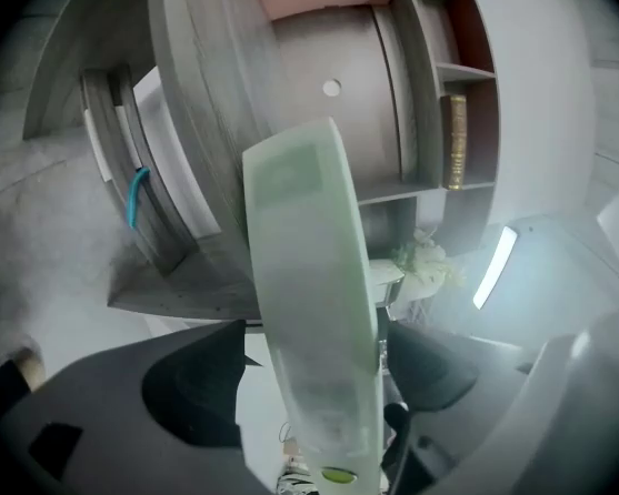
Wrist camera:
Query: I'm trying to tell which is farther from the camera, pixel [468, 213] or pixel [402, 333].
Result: Pixel [468, 213], I'd say.
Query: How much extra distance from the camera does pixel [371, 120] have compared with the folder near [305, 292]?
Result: 31.6 cm more distance.
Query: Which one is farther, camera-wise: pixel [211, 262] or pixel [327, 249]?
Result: Pixel [211, 262].
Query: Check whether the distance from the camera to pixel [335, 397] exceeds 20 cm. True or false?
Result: false
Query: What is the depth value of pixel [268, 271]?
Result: The camera is 7.2 cm from pixel [268, 271].
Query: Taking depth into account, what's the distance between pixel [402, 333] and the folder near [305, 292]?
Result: About 4.8 cm apart.
